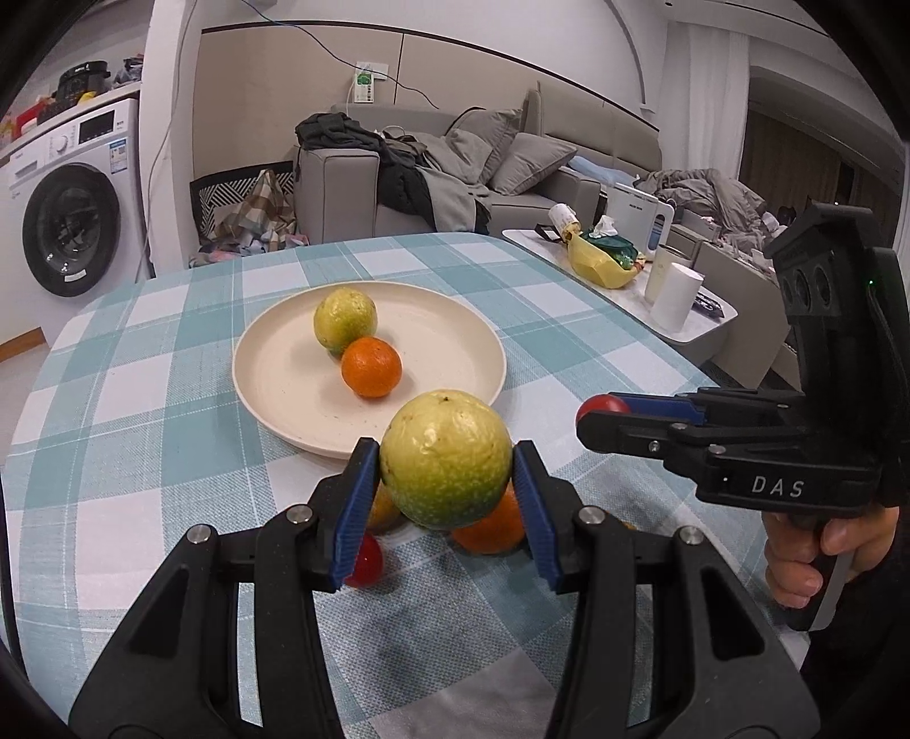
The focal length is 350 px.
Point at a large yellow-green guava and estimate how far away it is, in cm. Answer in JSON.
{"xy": [447, 458], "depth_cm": 10.0}
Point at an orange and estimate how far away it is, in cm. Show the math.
Pixel: (371, 367)
Edges: (348, 347), (394, 388)
Size in the image = sqrt((394 - 348)^2 + (388 - 347)^2) = 62 px
Real size: about 4.0 cm
Depth = focal length * real size / size in the image = 350 * 4.0 / 62 = 22.6 cm
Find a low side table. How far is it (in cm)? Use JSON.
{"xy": [700, 320], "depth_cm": 65.8}
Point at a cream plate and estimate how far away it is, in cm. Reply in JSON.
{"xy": [455, 319], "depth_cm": 30.3}
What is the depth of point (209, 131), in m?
1.069
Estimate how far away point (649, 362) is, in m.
0.321
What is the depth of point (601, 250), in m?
0.672
